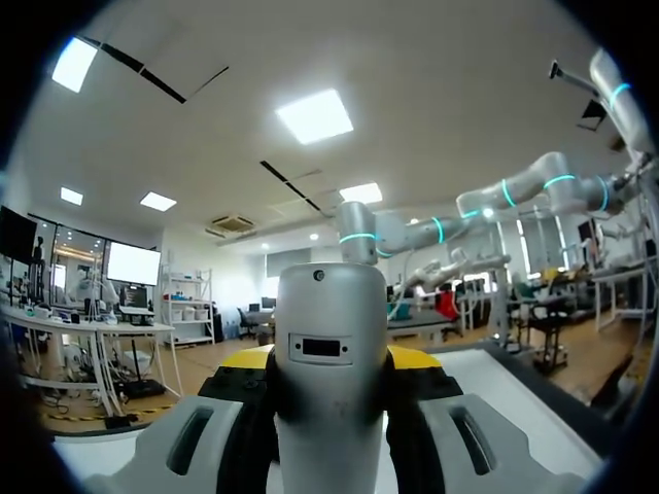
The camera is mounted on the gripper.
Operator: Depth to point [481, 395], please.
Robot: I'd estimate 28.2 cm.
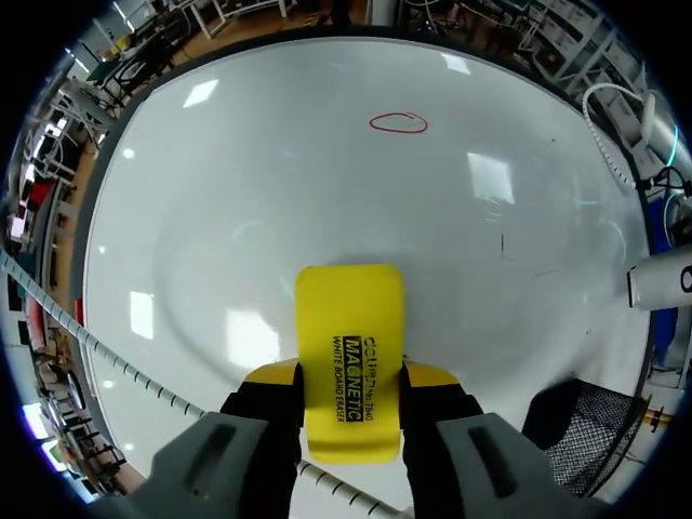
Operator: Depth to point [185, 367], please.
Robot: I'd estimate 12.1 cm.
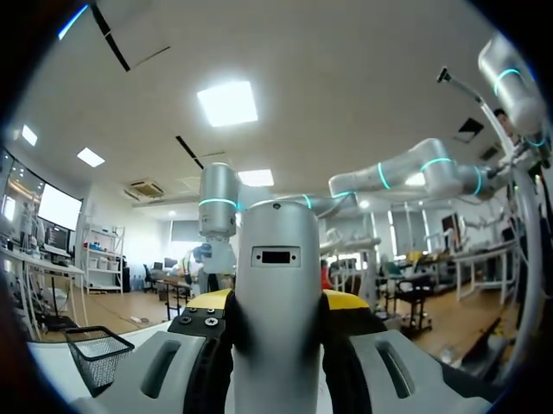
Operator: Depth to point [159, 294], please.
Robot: I'd estimate 349.2 cm.
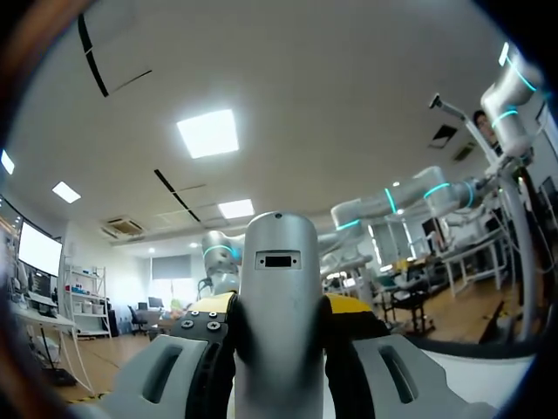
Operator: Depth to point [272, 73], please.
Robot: I'd estimate 128.5 cm.
